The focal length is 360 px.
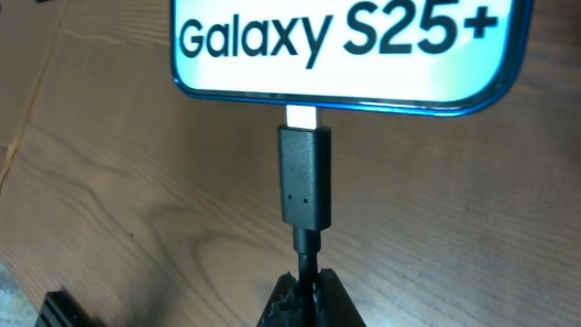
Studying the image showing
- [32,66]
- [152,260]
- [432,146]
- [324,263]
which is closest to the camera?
[432,146]

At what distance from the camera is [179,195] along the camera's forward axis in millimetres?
418

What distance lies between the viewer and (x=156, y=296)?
1.326 feet

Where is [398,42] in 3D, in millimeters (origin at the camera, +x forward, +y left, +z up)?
(64, -20, 22)

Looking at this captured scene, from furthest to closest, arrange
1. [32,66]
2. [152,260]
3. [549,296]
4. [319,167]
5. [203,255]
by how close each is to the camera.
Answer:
[32,66]
[152,260]
[203,255]
[549,296]
[319,167]

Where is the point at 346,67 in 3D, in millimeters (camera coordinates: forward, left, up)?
(70, -11, 19)

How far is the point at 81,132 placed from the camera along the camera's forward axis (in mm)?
585

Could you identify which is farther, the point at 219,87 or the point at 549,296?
the point at 549,296

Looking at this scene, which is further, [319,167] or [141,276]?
[141,276]

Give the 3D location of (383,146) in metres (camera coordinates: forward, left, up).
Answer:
(0.292, -0.077, 0.013)

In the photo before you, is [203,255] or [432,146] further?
[203,255]

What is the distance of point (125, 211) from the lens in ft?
1.547

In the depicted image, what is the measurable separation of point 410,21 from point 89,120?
0.622 meters

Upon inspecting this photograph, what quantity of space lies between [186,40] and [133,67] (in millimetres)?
508

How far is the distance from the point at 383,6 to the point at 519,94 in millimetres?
229

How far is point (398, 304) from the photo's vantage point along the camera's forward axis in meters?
0.257

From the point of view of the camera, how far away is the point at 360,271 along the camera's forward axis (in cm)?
27.9

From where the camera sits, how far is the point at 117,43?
0.582 meters

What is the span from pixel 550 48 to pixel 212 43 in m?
0.255

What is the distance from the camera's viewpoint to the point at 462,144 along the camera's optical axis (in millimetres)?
258

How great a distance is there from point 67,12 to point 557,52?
823 millimetres

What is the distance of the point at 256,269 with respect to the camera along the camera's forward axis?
33.5cm

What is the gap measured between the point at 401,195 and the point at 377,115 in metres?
0.072
